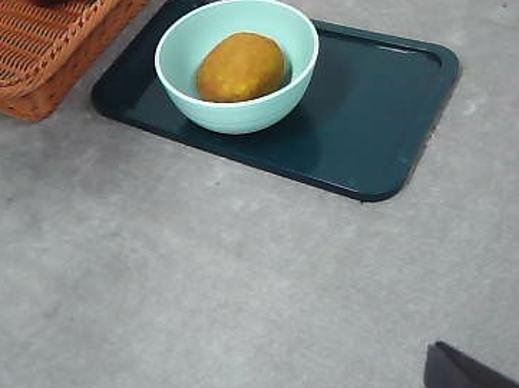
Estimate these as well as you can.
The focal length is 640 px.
### Before approaching the bowl at x=194, y=36, how far must I move horizontally and vertically to be lined up? Report lengths in millimetres.
5 millimeters to the right / 16 millimeters up.

### Would a 640 millimeters advance of the TCP along its approach vector fall short of the bowl at x=194, y=36?
No.

